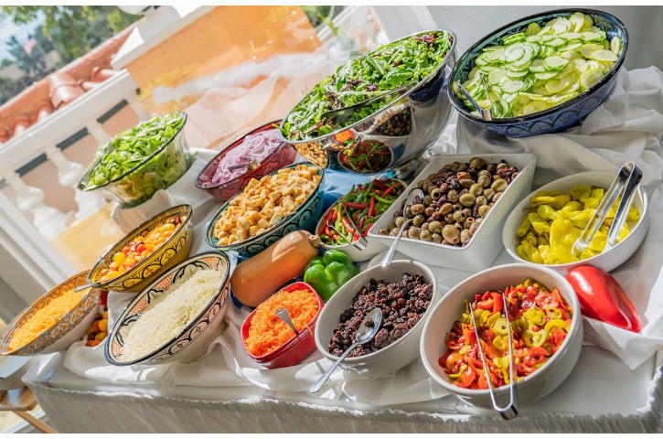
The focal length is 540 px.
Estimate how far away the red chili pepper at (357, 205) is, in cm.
146.7
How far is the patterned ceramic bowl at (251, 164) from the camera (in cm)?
192.3
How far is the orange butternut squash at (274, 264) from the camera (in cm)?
145.4
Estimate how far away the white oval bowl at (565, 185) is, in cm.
99.9
